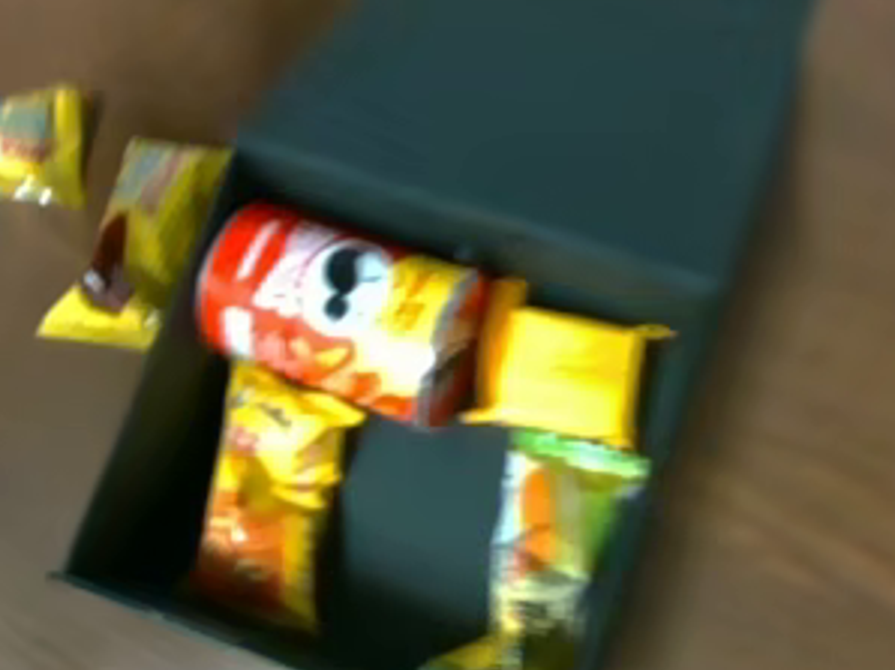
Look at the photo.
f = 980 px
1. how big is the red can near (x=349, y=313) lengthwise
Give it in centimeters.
11.0
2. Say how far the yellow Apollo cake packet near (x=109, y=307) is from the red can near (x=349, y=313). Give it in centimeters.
12.9
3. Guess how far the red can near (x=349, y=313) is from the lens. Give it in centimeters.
37.6
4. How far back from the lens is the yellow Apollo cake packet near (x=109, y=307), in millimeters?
431
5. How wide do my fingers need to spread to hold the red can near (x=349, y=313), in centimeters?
6.1
